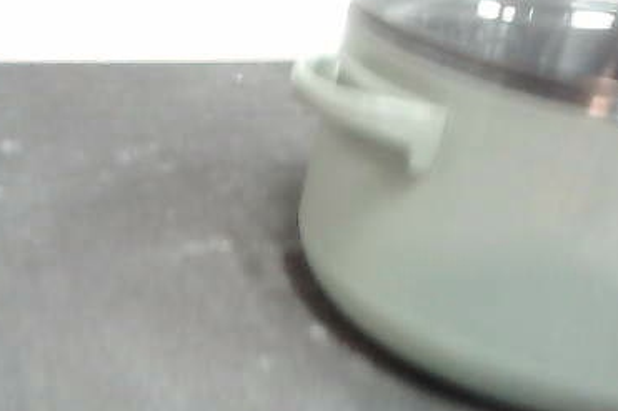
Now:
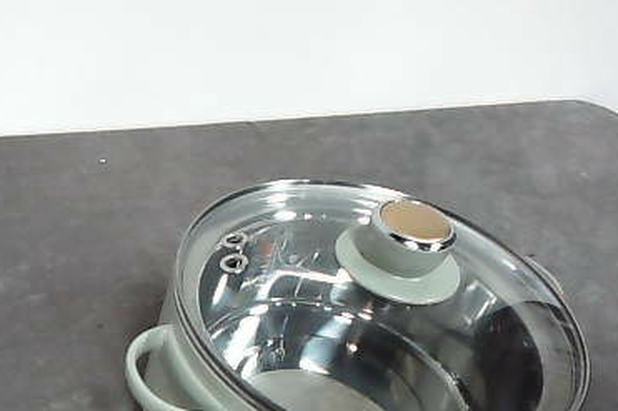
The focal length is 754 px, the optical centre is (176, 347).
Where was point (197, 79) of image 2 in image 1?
[343, 2]
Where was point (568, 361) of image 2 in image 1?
out of view
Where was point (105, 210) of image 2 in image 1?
[243, 110]
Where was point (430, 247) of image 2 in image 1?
out of view
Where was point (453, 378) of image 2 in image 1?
out of view
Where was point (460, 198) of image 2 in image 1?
out of view
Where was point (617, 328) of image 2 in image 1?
out of view
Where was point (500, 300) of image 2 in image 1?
out of view
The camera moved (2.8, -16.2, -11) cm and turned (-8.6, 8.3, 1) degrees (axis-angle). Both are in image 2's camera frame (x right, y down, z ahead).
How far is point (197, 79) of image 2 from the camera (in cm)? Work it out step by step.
Match in image 1: (343, 2)
Lens distortion: small
With the camera's turn undone = (343, 2) rotated by (8.6, -8.3, -1) degrees = (233, -139)
Parallax in y = -139 - 79 = -218 px
Pixels from centre = -139 - 347 = -486 px
Depth = (focal length * move down - pixels from centre * move ahead) / parallax = (754 * (-16.2) - (-486) * (-11)) / (-218) = (-12214.8 - 5346) / (-218) = -17560.8 / (-218) = 80.6 cm
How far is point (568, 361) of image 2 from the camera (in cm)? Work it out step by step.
Match in image 1: out of view, so can't triangulate
Estimated depth ~ 43.4 cm
